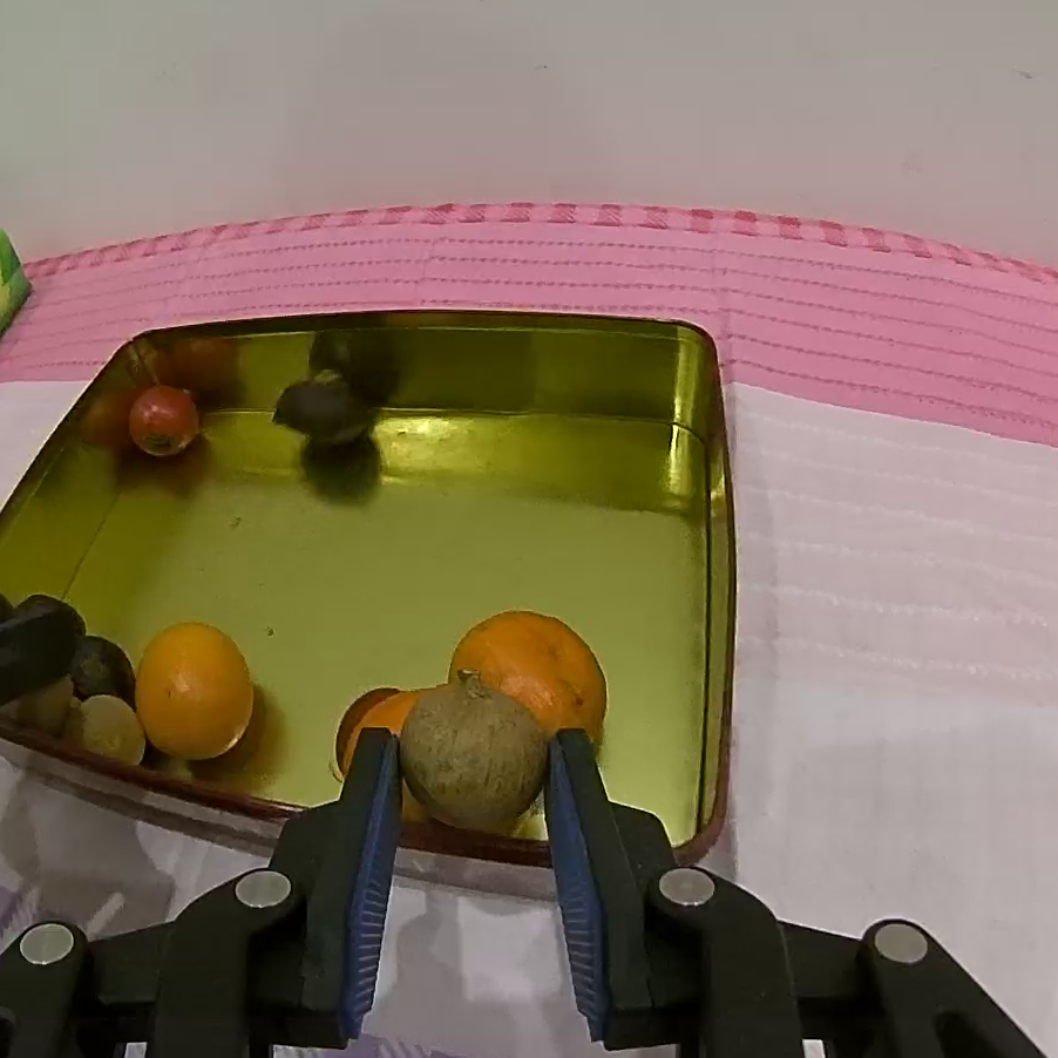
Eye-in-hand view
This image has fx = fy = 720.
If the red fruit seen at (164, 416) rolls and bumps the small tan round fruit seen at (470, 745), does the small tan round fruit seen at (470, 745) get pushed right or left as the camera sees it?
right
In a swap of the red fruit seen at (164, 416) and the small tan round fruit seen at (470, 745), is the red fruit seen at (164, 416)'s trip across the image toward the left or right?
right
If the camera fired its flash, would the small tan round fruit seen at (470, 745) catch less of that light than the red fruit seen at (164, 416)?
no
